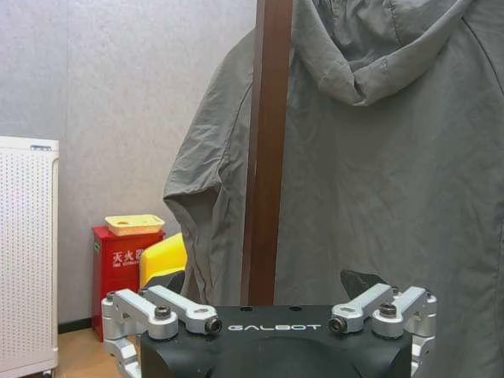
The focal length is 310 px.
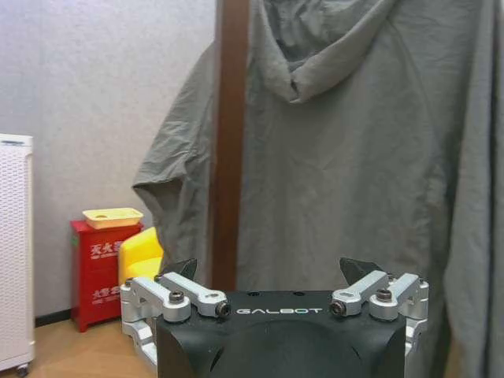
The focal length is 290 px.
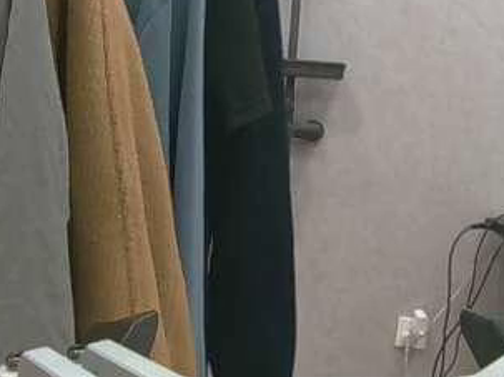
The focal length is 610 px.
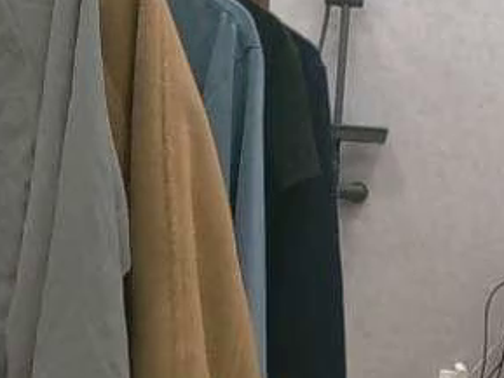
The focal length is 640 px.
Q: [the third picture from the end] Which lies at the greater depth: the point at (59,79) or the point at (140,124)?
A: The point at (140,124).
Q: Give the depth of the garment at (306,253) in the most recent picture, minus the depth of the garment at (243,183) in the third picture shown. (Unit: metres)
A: 0.15 m.
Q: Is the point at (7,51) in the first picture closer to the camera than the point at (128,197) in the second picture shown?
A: Yes.
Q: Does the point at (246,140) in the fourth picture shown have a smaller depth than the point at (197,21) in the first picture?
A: Yes.
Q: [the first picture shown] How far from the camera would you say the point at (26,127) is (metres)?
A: 1.42 m.
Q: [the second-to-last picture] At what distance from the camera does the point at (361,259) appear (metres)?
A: 1.68 m.
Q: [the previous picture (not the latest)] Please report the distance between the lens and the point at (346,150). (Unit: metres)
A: 1.64 m.
